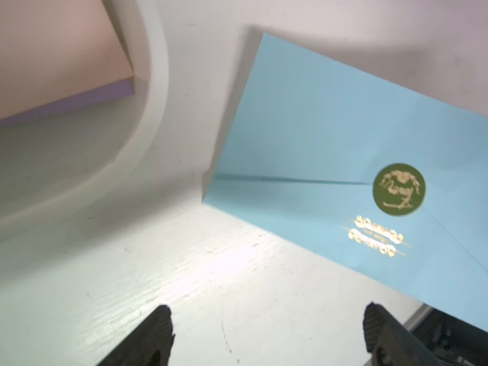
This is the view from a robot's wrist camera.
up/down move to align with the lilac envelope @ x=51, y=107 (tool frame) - up: 6.8 cm
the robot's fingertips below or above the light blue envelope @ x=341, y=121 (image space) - below
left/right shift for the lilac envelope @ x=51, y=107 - left: 10.5 cm
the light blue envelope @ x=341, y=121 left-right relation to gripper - right
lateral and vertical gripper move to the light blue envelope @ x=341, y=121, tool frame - right: 4.2 cm / up: 5.4 cm
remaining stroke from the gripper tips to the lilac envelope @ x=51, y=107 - 5.2 cm
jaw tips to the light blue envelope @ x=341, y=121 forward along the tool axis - 8.6 cm
